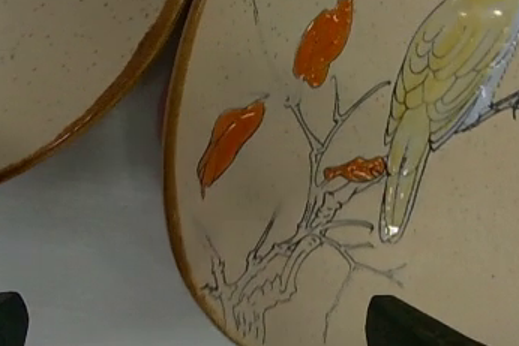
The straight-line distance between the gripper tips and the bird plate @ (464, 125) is 10.8 centimeters.
